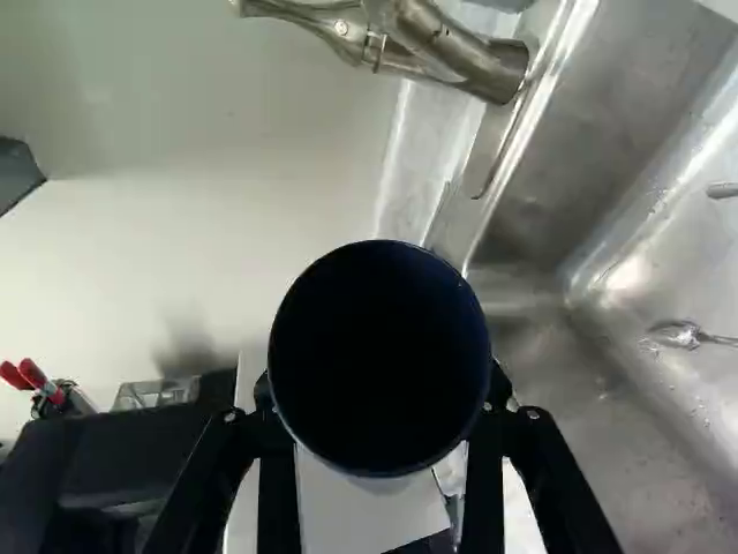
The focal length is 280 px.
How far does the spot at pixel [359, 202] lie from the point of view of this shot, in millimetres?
454 millimetres
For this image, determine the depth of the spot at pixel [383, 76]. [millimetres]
345 millimetres
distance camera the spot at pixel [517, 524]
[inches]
12.2 inches
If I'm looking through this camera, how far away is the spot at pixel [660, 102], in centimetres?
27.0 centimetres
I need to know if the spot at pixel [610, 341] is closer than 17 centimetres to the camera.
no
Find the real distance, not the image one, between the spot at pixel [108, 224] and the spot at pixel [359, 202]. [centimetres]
35.7 centimetres
